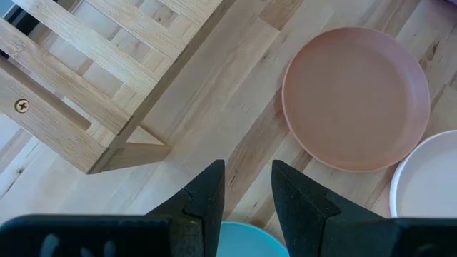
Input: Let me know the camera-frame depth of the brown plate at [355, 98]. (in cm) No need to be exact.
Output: 31 cm.
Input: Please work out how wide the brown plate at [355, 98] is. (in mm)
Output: 188 mm.
